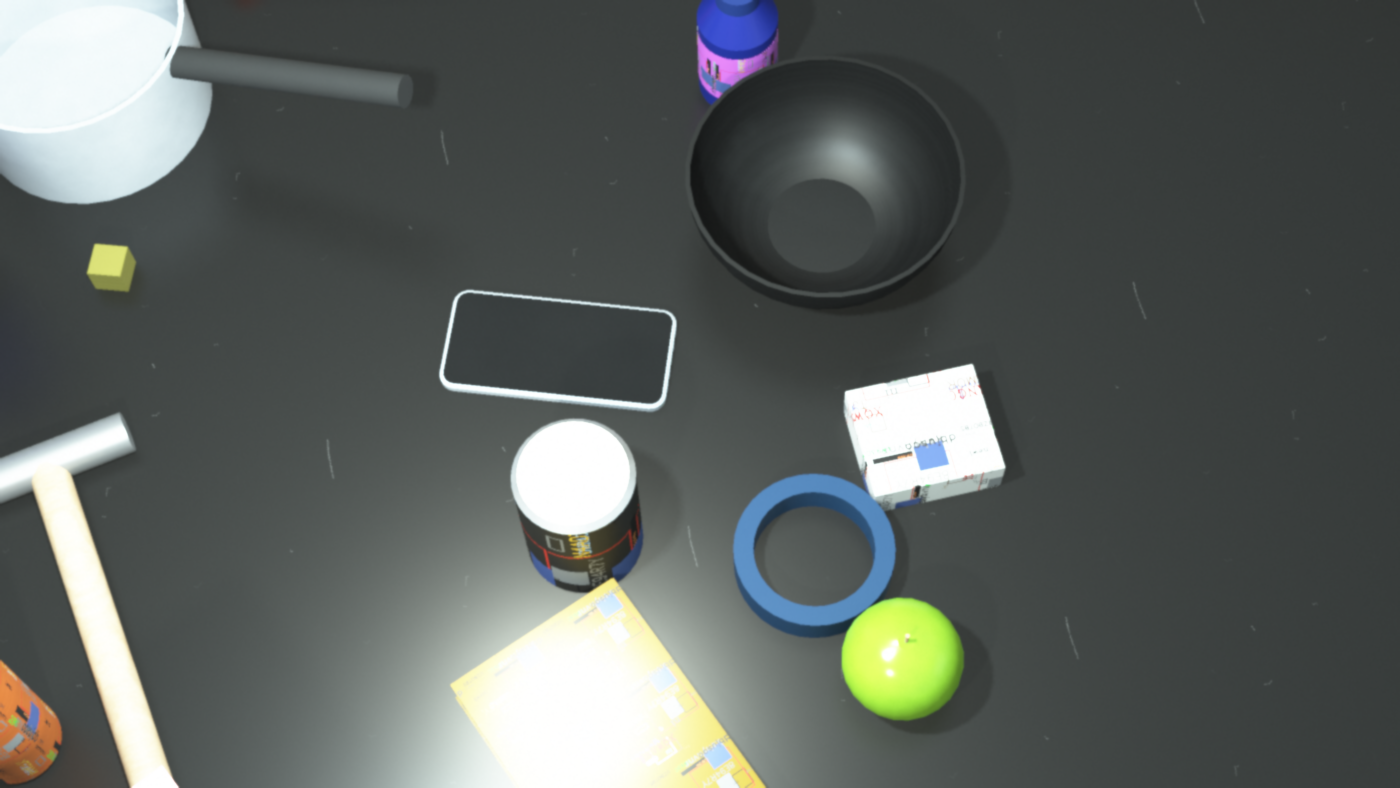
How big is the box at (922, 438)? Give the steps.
True size ≈ 8.7 cm
Edges: (856, 453), (990, 423)
Apparent size = √((990 − 856)² + (453 − 423)²) = 137 px
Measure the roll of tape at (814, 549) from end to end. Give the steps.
True size ≈ 10.5 cm
Edges: (814, 474), (814, 637)
Apparent size = 637 − 474 = 163 px
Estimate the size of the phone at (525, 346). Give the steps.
True size ≈ 14.9 cm
Edges: (447, 338), (670, 362)
Apparent size = √((670 − 447)² + (362 − 338)²) = 224 px
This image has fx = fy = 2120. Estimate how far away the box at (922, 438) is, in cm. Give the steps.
Depth = focal length × true size ÷ apparent size = 2120 × 8.7 ÷ 137 = 134.6 cm
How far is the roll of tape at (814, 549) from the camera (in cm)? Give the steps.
Depth = focal length × true size ÷ apparent size = 2120 × 10.5 ÷ 163 = 136.6 cm
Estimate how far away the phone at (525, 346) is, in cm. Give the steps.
Depth = focal length × true size ÷ apparent size = 2120 × 14.9 ÷ 224 = 141.0 cm
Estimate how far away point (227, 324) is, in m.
1.418
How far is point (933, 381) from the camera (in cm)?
135.7
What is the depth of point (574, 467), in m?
1.250
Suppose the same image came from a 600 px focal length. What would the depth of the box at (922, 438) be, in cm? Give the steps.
Depth = focal length × true size ÷ apparent size = 600 × 8.7 ÷ 137 = 38.1 cm
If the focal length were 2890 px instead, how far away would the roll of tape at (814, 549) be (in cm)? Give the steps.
Depth = focal length × true size ÷ apparent size = 2890 × 10.5 ÷ 163 = 186.2 cm
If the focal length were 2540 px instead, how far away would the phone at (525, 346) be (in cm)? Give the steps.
Depth = focal length × true size ÷ apparent size = 2540 × 14.9 ÷ 224 = 169.0 cm
